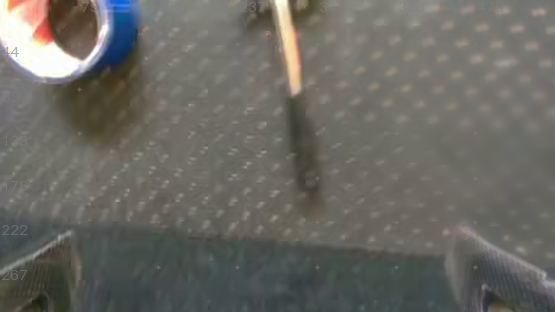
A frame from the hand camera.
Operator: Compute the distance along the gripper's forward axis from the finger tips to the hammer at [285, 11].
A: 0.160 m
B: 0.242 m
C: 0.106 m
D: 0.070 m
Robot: B
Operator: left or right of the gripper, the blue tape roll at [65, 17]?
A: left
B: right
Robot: A
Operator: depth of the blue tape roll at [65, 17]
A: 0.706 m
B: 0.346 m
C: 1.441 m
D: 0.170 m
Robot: B
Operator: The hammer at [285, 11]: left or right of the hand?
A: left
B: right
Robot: B
